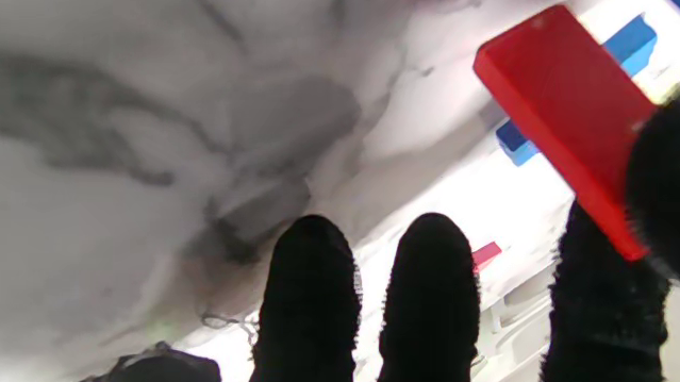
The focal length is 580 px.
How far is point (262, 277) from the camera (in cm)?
12.8
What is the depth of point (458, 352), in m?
0.120
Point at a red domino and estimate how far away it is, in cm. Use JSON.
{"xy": [559, 84], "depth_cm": 10.4}
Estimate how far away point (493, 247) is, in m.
0.288
